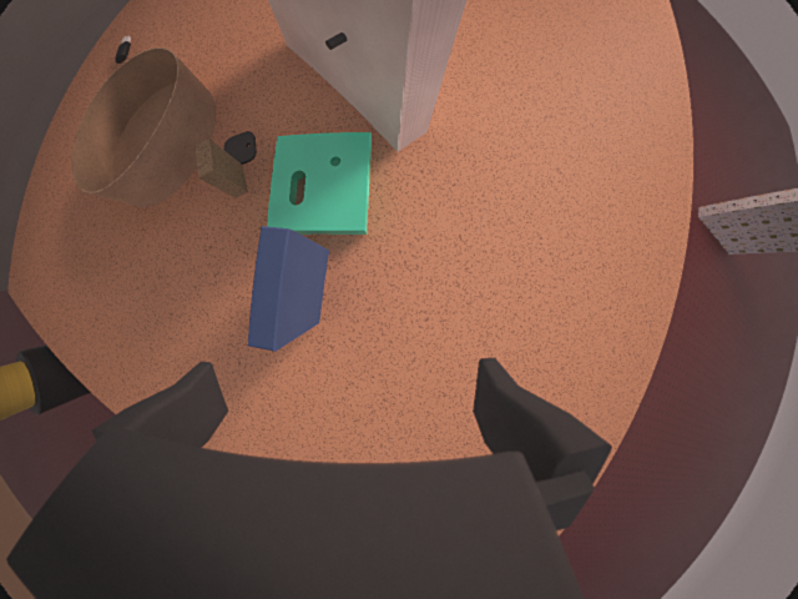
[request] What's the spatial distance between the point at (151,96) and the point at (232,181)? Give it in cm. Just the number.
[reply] 17.2
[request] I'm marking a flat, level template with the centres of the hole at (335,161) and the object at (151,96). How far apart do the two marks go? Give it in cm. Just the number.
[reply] 17.6
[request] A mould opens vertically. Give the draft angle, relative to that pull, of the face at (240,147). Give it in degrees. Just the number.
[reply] 89
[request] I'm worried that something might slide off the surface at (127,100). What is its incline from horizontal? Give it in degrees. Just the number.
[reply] 90
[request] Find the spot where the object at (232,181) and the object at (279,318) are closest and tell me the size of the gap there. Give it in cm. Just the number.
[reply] 6.6
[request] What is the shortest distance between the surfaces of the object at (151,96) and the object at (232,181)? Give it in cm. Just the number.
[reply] 3.3
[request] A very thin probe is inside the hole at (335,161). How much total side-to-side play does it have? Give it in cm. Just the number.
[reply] 0.7
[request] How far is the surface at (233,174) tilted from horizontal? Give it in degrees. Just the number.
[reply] 90
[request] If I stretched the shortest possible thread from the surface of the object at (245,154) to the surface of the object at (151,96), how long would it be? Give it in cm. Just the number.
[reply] 0.7
